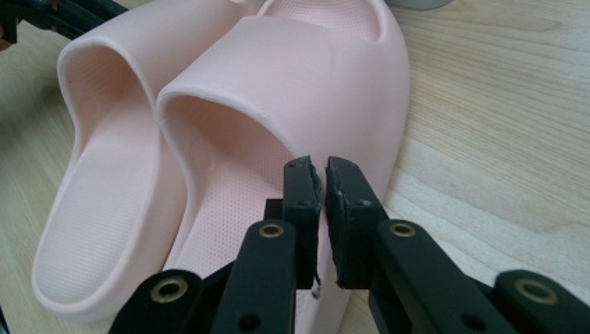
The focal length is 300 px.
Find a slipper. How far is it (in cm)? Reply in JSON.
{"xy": [294, 91], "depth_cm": 9.9}
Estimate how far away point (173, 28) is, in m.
0.184
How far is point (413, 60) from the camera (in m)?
0.183
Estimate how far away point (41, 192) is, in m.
0.256
